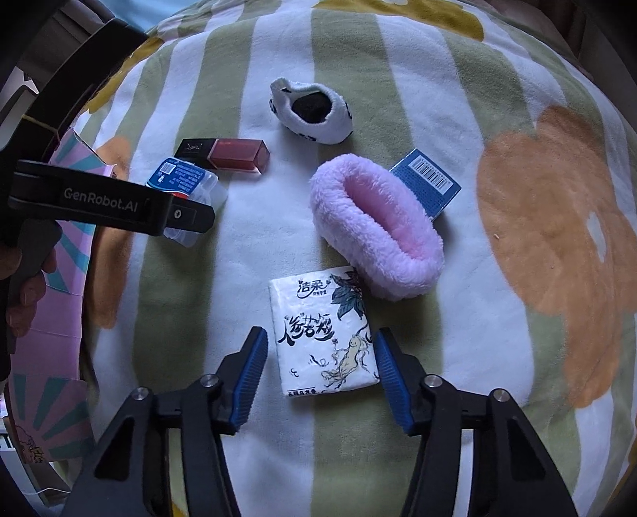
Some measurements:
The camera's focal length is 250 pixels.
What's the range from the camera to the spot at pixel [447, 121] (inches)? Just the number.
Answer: 5.2
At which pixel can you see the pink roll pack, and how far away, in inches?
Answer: pink roll pack not visible
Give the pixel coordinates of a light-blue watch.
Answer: no light-blue watch visible
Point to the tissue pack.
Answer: [323, 334]
